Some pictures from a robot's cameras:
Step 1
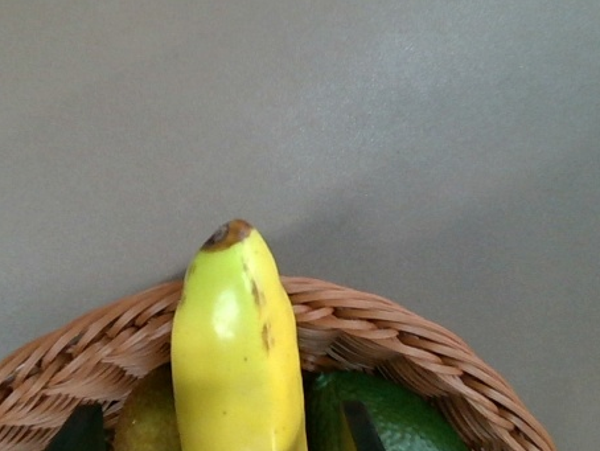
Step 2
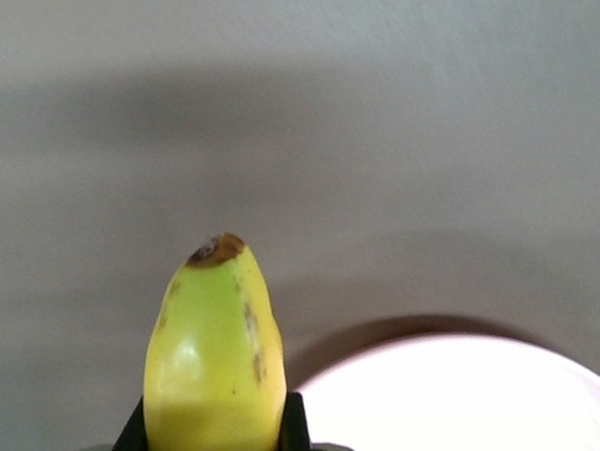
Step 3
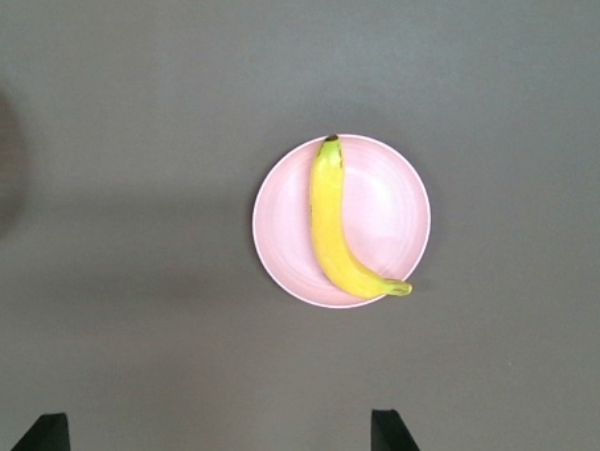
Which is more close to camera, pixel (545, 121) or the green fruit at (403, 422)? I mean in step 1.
The green fruit at (403, 422) is in front.
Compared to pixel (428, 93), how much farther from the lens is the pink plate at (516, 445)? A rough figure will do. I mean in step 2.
By about 49 millimetres.
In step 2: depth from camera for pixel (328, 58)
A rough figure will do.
Roughly 215 millimetres.
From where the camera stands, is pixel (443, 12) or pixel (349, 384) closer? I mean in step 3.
Pixel (443, 12) is nearer.
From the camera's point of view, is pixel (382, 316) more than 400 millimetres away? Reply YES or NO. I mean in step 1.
NO
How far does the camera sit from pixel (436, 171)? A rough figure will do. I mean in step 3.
Close to 601 millimetres.
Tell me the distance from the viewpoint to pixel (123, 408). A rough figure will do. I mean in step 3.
That's 642 millimetres.
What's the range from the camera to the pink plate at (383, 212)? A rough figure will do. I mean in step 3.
It's 603 millimetres away.
